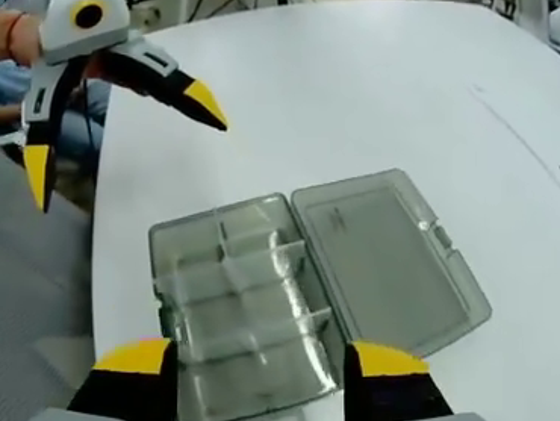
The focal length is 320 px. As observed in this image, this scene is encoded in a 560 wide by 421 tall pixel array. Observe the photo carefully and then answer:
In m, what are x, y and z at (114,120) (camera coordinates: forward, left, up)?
(0.417, 0.245, 0.133)

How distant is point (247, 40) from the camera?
0.554 meters

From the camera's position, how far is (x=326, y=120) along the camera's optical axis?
0.385 m

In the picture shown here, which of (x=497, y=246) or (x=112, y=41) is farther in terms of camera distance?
(x=497, y=246)

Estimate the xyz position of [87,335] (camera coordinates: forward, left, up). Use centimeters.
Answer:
(24.1, 17.6, -11.8)

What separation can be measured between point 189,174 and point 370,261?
209 millimetres

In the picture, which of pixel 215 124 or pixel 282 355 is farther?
pixel 215 124

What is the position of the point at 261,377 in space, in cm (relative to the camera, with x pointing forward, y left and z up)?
(21.1, 1.2, -12.2)

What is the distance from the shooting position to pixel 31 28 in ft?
0.613

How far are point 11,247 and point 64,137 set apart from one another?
2.654ft

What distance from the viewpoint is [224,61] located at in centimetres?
49.9

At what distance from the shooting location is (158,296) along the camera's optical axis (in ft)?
0.682

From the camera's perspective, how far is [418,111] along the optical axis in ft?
1.292

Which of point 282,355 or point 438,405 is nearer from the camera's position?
point 438,405

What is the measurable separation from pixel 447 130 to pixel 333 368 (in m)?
0.322

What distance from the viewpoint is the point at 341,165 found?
336 mm

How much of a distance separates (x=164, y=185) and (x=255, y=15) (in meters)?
0.531

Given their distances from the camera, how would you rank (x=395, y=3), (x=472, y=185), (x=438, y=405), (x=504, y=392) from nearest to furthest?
(x=438, y=405), (x=504, y=392), (x=472, y=185), (x=395, y=3)

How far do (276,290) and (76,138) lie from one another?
2.935 ft

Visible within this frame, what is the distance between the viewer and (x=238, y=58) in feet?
1.655

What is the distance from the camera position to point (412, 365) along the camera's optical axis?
8.5 centimetres

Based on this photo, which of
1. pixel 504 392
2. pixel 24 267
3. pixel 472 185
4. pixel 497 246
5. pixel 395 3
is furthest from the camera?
pixel 395 3

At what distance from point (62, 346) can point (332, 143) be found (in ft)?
1.141
